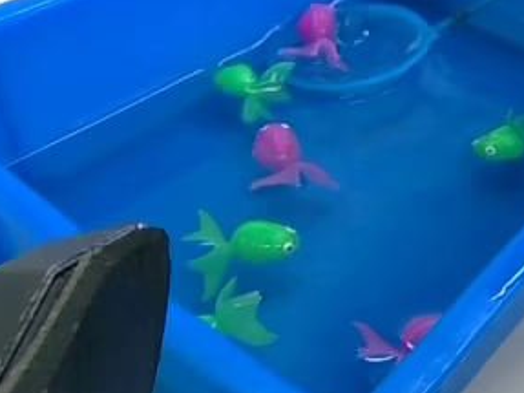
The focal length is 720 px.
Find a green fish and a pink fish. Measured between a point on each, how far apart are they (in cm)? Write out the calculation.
Green fish: pixel (256, 242), depth ≈ 23.9 cm
Pink fish: pixel (278, 150), depth ≈ 27.2 cm
Offset in the image plane ≈ 3.7 cm
Depth offset = 27.2 - 23.9 = 3.3 cm
Straight-line distance = √(offset in the image plane² + depth offset²) = √(3.7² + 3.3²) = 5.0 cm
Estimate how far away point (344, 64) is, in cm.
33.0
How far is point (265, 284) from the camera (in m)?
0.239
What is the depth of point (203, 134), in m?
0.288
